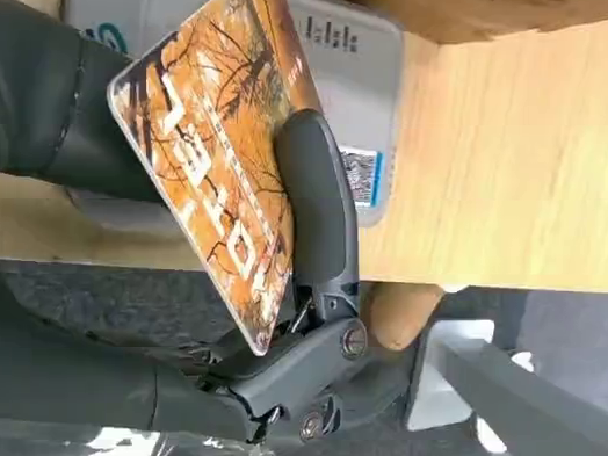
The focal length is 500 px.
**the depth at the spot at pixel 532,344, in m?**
About 1.584 meters

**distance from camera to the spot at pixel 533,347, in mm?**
About 1592 millimeters

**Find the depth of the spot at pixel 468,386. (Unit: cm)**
About 122.9 centimeters

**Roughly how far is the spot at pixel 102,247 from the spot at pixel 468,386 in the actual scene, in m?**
About 1.205 meters

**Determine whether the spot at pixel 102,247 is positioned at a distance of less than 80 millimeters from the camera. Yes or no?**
No

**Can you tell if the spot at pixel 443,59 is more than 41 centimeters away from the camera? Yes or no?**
No

